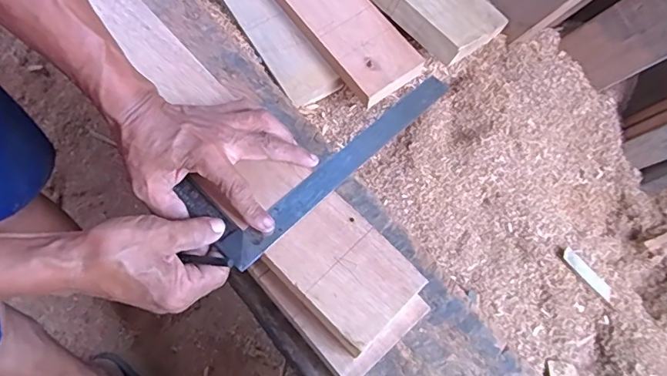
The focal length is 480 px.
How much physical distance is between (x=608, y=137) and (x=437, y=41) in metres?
0.354

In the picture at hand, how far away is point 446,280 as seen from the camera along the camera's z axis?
0.512 meters

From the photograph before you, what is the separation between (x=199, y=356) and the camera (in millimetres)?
1034

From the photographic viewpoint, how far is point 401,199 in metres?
0.707

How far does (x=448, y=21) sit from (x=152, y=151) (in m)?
0.505

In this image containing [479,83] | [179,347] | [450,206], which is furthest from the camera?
[179,347]

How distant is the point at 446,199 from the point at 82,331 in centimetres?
82.8

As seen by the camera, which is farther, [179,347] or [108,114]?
[179,347]

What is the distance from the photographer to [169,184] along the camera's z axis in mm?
420

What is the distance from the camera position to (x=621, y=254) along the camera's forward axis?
2.612ft

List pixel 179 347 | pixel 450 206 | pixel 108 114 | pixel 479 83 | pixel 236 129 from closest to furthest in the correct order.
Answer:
pixel 108 114 < pixel 236 129 < pixel 450 206 < pixel 479 83 < pixel 179 347

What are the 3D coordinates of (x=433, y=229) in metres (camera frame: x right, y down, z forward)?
(0.146, 0.061, 0.704)

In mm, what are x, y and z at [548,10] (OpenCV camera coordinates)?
(346, -285, 771)

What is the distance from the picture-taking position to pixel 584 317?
2.423 feet

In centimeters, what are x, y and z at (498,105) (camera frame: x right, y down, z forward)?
(26.4, -13.2, 76.6)

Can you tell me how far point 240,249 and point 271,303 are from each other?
0.270ft

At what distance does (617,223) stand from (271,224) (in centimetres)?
67.5

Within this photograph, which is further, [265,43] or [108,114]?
[265,43]

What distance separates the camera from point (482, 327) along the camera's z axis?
0.488m

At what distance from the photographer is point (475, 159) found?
730 millimetres

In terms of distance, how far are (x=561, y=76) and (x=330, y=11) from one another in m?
0.394

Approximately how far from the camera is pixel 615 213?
0.830m
